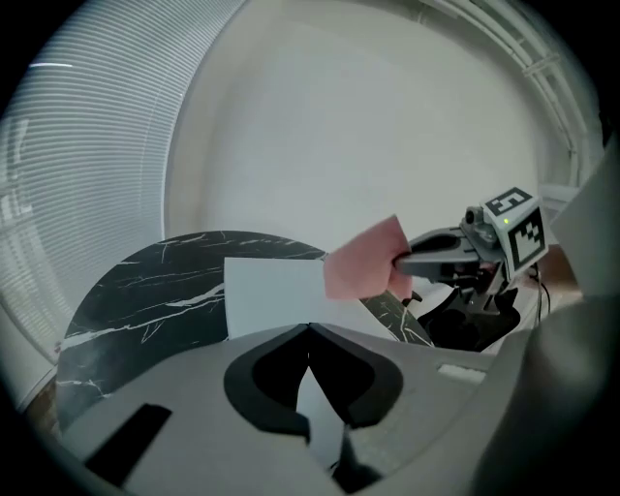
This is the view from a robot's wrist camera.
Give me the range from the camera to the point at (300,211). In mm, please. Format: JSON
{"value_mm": 857}
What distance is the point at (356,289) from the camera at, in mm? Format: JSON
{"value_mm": 210}
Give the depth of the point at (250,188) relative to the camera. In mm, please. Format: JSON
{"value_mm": 863}
